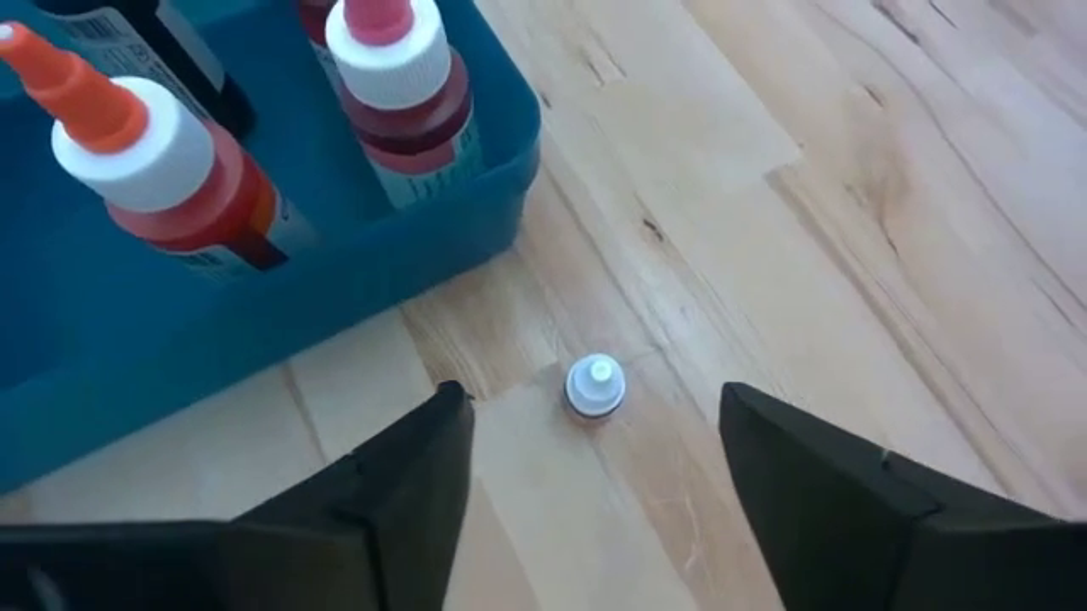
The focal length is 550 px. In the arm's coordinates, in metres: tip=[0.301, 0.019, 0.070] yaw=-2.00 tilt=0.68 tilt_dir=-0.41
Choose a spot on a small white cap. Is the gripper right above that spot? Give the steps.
Small white cap: pixel (593, 386)
Where the gripper would land: (579, 441)
Error right in the picture ≈ 0.003 m
Error up in the picture ≈ 0.013 m
Picture right, in the arm's axes = (cos(yaw), sin(yaw)) = (cos(-2.00), sin(-2.00)) = (-0.416, -0.909)
Picture up, in the arm's axes = (-sin(yaw), cos(yaw)) = (0.909, -0.416)
Move = error right × picture right + error up × picture up = 0.003 × (-0.416, -0.909) + 0.013 × (0.909, -0.416) = (0.011, -0.008) m
New position = tip + move = (0.301, 0.019) + (0.011, -0.008) = (0.312, 0.011) m
Length of the move = √(0.011² + (-0.008)²) = 0.014 m
Lined up (within 0.02 m)? 0.014 < 0.02, so yes
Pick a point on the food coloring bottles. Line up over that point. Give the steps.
Food coloring bottles: pixel (172, 162)
Where the gripper would land: (579, 441)
Error right in the picture ≈ -0.092 m
Error up in the picture ≈ 0.051 m
Picture right, in the arm's axes = (cos(yaw), sin(yaw)) = (cos(-2.00), sin(-2.00)) = (-0.416, -0.909)
Picture up, in the arm's axes = (-sin(yaw), cos(yaw)) = (0.909, -0.416)
Move = error right × picture right + error up × picture up = -0.092 × (-0.416, -0.909) + 0.051 × (0.909, -0.416) = (0.085, 0.062) m
New position = tip + move = (0.301, 0.019) + (0.085, 0.062) = (0.386, 0.081) m
Length of the move = √(0.085² + 0.062²) = 0.105 m
Lined up before moving (within 0.02 m)? 0.105 ≥ 0.02, so no
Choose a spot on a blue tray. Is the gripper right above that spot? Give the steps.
Blue tray: pixel (257, 323)
Where the gripper would land: (579, 441)
Error right in the picture ≈ -0.094 m
Error up in the picture ≈ 0.030 m
Picture right, in the arm's axes = (cos(yaw), sin(yaw)) = (cos(-2.00), sin(-2.00)) = (-0.416, -0.909)
Picture up, in the arm's axes = (-sin(yaw), cos(yaw)) = (0.909, -0.416)
Move = error right × picture right + error up × picture up = -0.094 × (-0.416, -0.909) + 0.030 × (0.909, -0.416) = (0.066, 0.073) m
New position = tip + move = (0.301, 0.019) + (0.066, 0.073) = (0.367, 0.092) m
Length of the move = √(0.066² + 0.073²) = 0.098 m
Lined up (within 0.02 m)? 0.098 ≥ 0.02, so no
